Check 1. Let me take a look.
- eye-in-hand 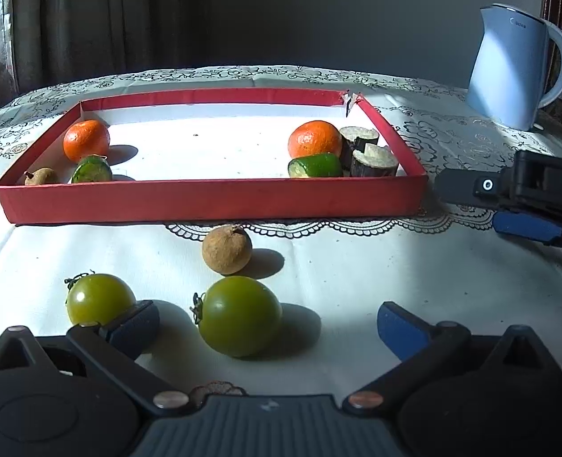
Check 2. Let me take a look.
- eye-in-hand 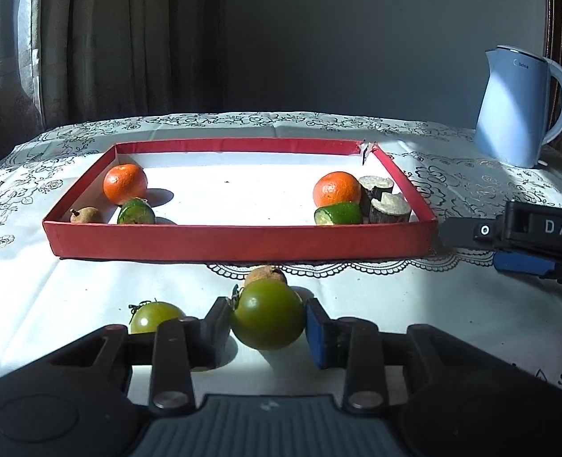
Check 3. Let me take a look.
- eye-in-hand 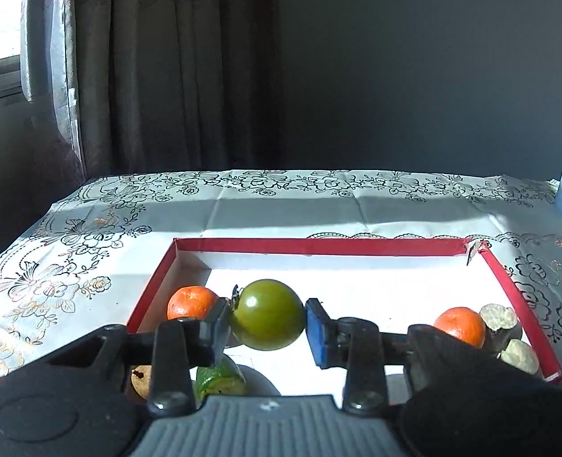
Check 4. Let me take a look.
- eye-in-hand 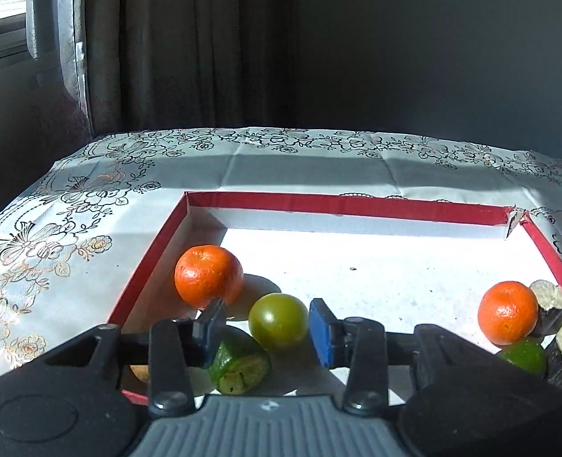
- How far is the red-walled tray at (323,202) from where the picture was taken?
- 278 millimetres
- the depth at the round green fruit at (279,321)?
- 170 millimetres
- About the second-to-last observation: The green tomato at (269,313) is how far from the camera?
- 128 millimetres
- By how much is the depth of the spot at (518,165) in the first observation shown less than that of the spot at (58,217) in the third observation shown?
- 331 millimetres
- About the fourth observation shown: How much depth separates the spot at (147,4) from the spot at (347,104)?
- 684 millimetres
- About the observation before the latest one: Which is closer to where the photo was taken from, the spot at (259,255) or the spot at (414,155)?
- the spot at (259,255)
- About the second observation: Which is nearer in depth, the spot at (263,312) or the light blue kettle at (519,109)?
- the spot at (263,312)
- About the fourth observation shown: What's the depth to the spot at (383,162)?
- 425 millimetres
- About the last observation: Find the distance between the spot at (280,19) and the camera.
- 1030 millimetres
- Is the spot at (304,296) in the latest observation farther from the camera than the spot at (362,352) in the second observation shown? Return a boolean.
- true
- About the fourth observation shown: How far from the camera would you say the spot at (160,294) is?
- 216 millimetres
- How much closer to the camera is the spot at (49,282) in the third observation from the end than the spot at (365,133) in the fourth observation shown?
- 326 millimetres
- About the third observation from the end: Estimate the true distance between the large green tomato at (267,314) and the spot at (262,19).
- 1344 millimetres
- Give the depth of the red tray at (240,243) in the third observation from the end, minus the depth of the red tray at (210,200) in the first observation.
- 31 millimetres
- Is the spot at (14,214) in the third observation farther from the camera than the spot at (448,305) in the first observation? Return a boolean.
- true
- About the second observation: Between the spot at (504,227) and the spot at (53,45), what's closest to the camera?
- the spot at (504,227)
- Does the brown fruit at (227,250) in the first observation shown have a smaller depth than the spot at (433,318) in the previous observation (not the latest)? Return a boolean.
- true
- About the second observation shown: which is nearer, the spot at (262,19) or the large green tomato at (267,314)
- the large green tomato at (267,314)
